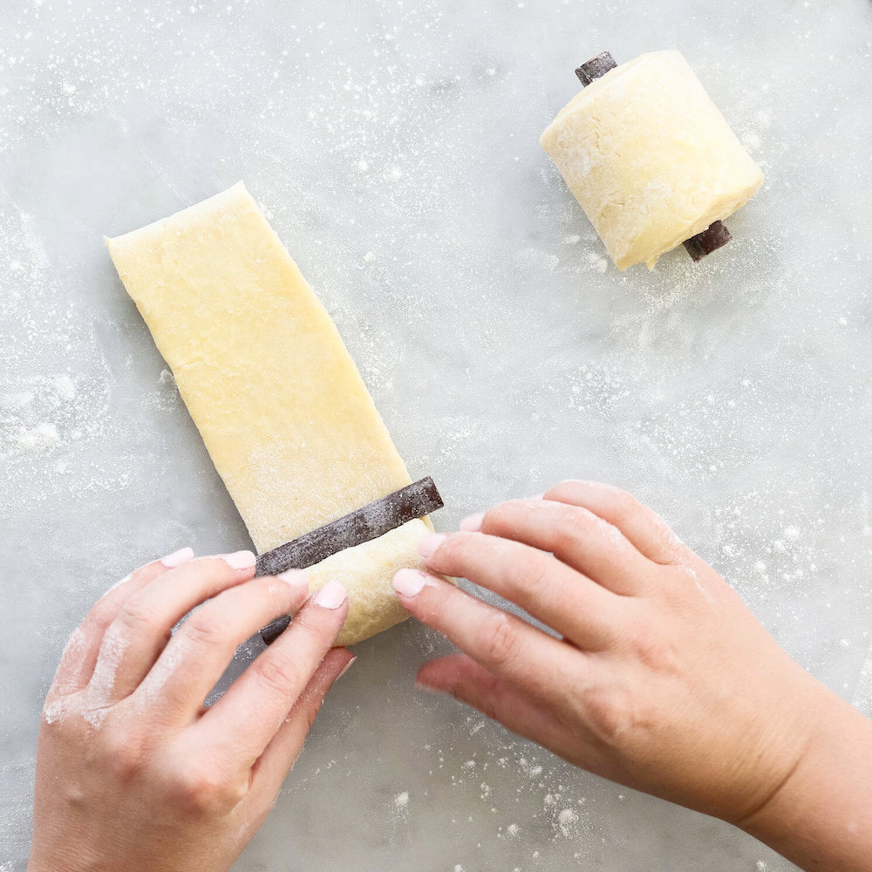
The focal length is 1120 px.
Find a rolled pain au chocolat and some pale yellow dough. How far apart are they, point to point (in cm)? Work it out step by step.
Rolled pain au chocolat: at (650, 158), depth ≈ 40.0 cm
Pale yellow dough: at (270, 388), depth ≈ 40.2 cm
Gap in the image plane ≈ 15.8 cm
Depth gap = 40.2 - 40.0 = 0.2 cm
Distance = √(gap in the image plane² + depth gap²) = √(15.8² + 0.2²) = 15.8 cm
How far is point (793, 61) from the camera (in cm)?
43.9
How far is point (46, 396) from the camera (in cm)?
42.3
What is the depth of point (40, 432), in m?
0.422
